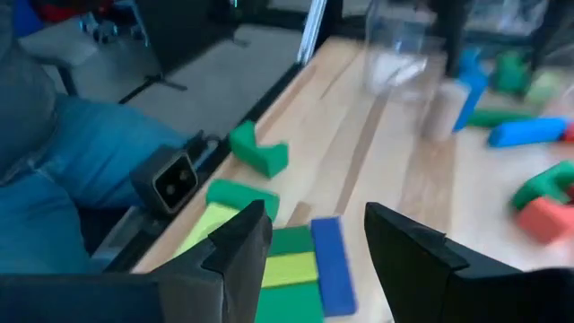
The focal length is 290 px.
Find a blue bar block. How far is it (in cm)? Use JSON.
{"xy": [335, 285], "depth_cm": 20.7}
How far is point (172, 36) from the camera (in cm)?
217.2
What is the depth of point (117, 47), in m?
2.567
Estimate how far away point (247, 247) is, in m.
0.074
